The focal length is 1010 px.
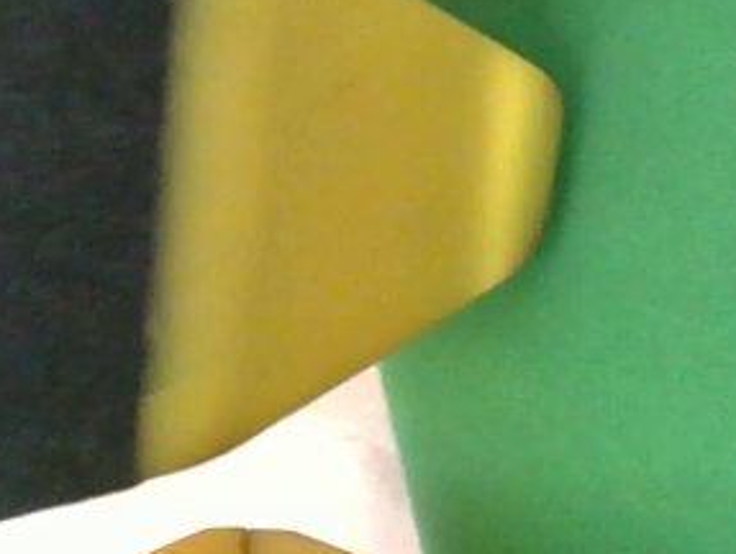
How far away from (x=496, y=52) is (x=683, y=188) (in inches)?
0.83

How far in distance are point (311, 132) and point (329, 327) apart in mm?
13

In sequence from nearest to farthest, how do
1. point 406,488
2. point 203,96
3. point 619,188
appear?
point 203,96 < point 619,188 < point 406,488

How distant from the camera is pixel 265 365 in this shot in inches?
2.45

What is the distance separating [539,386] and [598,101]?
0.026 metres

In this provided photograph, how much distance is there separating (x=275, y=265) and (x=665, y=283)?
0.128ft

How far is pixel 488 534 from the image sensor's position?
0.102m

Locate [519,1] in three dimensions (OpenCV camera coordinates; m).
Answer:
(0.013, -0.023, 0.086)

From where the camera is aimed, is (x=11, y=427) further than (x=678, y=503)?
No

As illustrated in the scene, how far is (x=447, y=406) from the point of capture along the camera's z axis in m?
0.101

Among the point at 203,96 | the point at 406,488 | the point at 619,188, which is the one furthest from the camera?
the point at 406,488

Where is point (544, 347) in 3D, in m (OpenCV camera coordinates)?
(0.015, 0.006, 0.093)

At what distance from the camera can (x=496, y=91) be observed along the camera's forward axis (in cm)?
7.3

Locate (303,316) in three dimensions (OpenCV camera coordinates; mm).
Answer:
(-4, 2, 64)

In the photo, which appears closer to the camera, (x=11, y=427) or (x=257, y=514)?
(x=11, y=427)

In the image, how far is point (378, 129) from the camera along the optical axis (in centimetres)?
6.4

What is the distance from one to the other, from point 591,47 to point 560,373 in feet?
0.094

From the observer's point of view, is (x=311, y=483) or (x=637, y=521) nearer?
(x=637, y=521)

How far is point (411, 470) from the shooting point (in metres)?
0.105

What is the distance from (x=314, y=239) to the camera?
6.3 cm

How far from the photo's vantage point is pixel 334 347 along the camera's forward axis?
0.220 feet

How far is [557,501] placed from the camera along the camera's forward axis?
97mm

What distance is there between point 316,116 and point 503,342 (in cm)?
4.2
